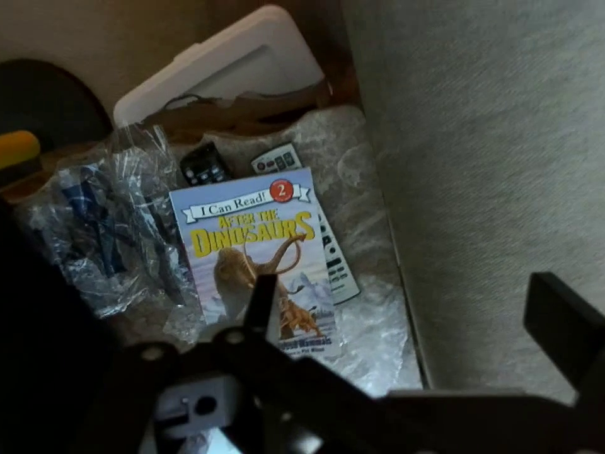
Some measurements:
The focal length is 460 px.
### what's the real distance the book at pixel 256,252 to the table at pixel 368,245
About 0.131 m

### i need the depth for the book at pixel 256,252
About 0.522 m

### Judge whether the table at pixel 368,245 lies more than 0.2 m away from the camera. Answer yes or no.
Yes

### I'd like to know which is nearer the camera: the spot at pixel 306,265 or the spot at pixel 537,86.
The spot at pixel 537,86

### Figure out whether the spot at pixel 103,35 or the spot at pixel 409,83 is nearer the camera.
The spot at pixel 409,83

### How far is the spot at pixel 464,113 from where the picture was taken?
About 0.349 m

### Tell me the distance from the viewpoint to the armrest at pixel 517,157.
About 0.350 m

